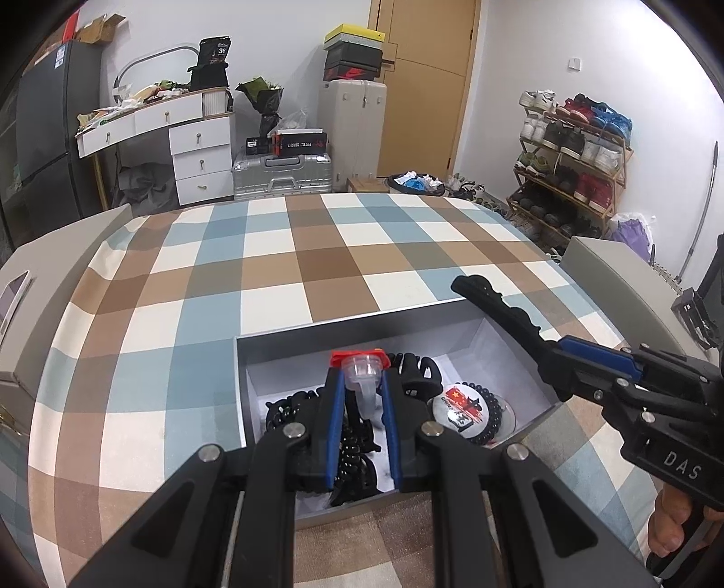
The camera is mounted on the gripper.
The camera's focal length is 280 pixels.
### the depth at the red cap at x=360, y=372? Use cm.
12.0 cm

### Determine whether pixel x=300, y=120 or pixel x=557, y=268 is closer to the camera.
pixel x=557, y=268

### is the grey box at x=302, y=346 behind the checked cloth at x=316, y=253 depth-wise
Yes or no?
no

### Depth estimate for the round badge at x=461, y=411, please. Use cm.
16.6 cm

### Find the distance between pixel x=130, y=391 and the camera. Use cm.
16.0 cm

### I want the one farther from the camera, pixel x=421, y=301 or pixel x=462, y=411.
pixel x=421, y=301

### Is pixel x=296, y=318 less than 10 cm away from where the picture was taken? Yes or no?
no

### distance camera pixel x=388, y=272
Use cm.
31.1 cm

